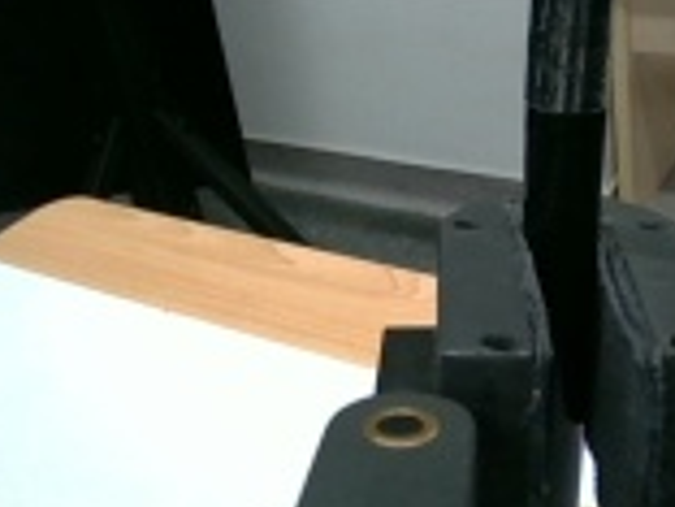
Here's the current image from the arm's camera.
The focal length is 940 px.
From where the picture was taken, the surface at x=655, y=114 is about 154.6 centimetres away.
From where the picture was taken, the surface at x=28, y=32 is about 141.3 centimetres away.
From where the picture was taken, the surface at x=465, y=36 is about 148.6 centimetres away.
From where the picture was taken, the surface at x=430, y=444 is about 6.9 centimetres away.
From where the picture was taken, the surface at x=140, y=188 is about 161.9 centimetres away.
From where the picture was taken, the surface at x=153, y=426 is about 41.6 centimetres away.
